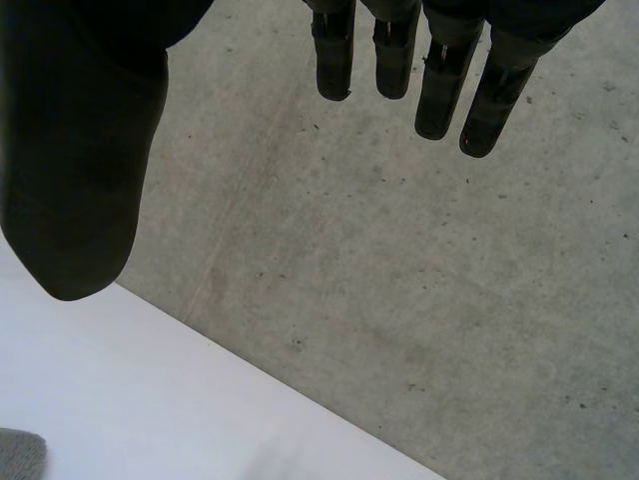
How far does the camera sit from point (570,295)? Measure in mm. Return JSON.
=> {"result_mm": 591}
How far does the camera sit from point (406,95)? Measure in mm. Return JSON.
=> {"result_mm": 638}
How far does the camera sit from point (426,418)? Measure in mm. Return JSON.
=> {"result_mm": 640}
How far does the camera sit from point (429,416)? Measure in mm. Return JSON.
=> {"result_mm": 638}
